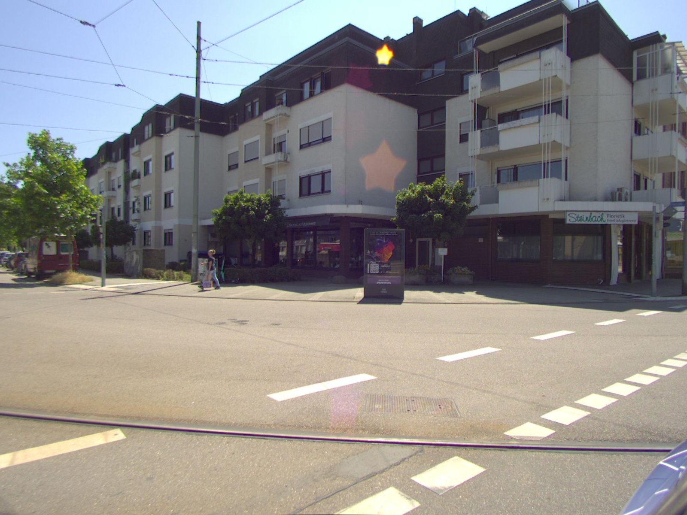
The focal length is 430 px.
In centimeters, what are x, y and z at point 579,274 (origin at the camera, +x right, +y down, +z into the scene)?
(1121, 75, 2067)

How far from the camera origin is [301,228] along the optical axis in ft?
92.0

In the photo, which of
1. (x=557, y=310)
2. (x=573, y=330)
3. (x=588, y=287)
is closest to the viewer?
(x=573, y=330)

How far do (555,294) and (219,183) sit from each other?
972 inches

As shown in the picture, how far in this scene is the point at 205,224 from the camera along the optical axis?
30790mm

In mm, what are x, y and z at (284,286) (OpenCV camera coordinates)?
(-2494, 1193, 18073)

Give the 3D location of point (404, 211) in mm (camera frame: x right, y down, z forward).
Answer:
(2777, -2021, 19574)

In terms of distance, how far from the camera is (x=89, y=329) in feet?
27.0

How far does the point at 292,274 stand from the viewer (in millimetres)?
20850

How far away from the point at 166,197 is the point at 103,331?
27011mm

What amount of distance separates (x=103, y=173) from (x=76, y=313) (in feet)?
129

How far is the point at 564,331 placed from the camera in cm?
882

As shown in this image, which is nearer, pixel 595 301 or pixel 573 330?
pixel 573 330

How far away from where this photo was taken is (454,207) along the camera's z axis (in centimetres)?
1878

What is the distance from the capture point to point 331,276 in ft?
76.2

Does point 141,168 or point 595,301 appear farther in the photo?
point 141,168

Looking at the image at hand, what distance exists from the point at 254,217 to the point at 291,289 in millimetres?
4855

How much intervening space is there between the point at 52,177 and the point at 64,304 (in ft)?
36.1

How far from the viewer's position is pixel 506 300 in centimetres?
1448

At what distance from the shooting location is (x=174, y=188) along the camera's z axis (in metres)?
30.7

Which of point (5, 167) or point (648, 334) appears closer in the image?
point (648, 334)

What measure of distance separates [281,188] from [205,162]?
847 centimetres

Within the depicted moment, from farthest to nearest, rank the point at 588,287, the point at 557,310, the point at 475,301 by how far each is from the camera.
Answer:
the point at 588,287 → the point at 475,301 → the point at 557,310
